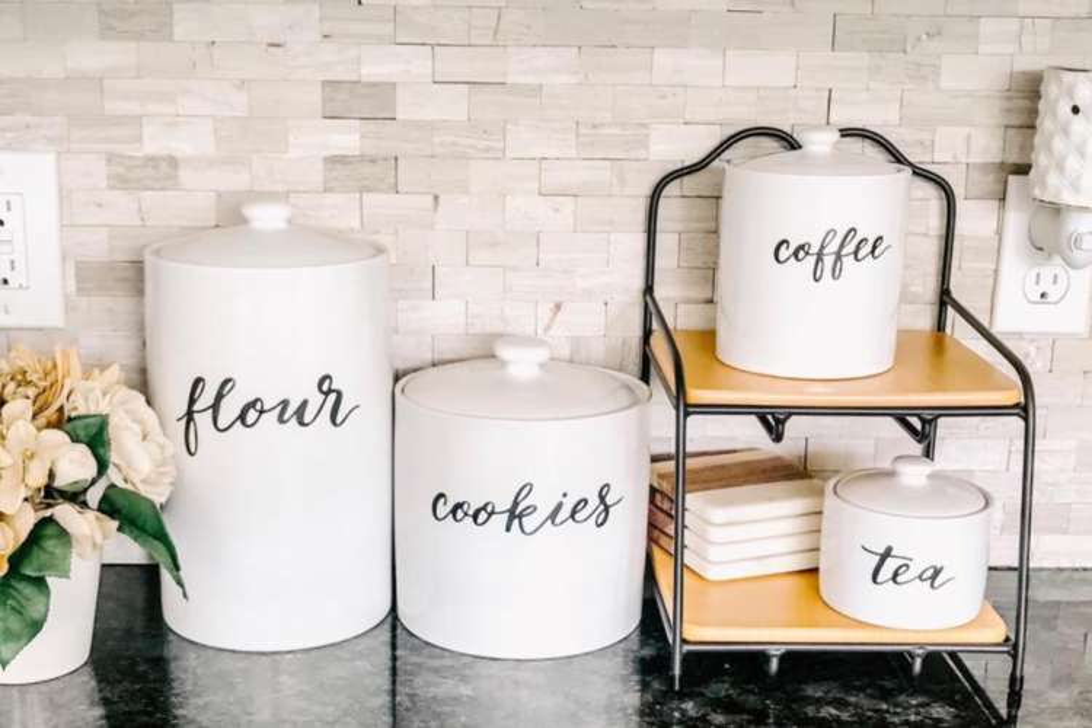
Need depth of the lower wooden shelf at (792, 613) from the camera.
1.39 meters
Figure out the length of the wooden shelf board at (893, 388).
0.23 meters
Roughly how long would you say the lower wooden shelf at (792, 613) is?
0.22 meters
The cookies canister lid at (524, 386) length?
0.16 meters
